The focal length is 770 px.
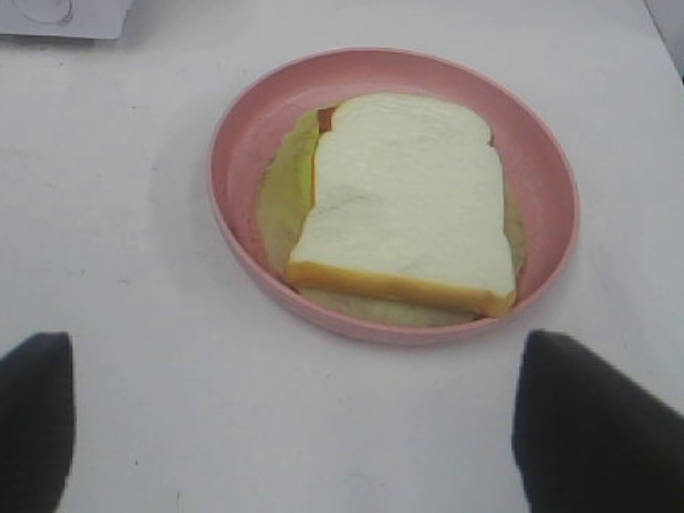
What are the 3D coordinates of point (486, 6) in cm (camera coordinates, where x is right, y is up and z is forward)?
(11.1, 19.2, 58.6)

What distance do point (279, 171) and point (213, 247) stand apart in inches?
2.25

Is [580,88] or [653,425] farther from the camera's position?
[580,88]

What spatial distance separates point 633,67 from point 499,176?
0.714ft

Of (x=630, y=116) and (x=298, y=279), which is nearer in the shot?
(x=298, y=279)

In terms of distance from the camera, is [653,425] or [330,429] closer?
[653,425]

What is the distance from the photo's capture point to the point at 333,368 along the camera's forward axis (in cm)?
39.5

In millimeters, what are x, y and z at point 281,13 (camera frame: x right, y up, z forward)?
(-45, 180, 556)

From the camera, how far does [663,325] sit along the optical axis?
1.418ft

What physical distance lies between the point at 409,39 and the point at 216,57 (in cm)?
14.1

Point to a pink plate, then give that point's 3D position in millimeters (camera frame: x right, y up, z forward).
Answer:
(245, 140), at (-58, 70, 459)

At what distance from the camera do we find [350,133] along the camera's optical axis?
0.420 metres

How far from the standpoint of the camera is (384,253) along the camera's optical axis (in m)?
0.377

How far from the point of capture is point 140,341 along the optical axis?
0.392 meters

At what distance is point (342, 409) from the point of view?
38.3cm

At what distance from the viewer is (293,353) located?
39.7 centimetres

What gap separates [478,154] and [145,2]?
0.286 metres

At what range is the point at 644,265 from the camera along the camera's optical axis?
0.455m

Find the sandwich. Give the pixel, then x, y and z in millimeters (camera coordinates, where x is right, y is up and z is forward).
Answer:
(407,202), at (34, 28, 395)
